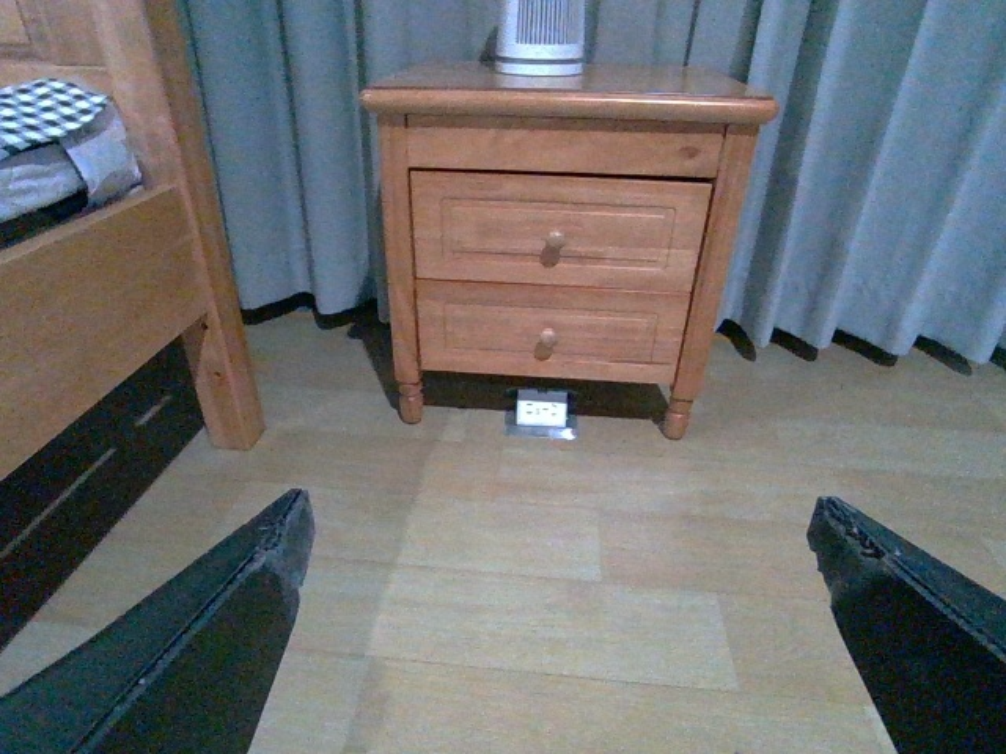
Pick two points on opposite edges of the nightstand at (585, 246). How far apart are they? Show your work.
Real size ≈ 43.2 cm
Edge pixels: (385, 235), (730, 255)
Size in pixels = √((730 − 385)² + (255 − 235)²) = 346 px
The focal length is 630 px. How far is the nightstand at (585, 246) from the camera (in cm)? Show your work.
Distance from the camera = focal length × real size ÷ size in pixels = 630 × 43.2 ÷ 346 = 78.7 cm
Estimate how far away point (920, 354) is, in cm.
121.5
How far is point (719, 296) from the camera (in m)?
0.79
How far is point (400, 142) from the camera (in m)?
0.75
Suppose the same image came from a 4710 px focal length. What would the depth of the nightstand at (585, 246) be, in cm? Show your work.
Distance from the camera = focal length × real size ÷ size in pixels = 4710 × 43.2 ÷ 346 = 588.1 cm
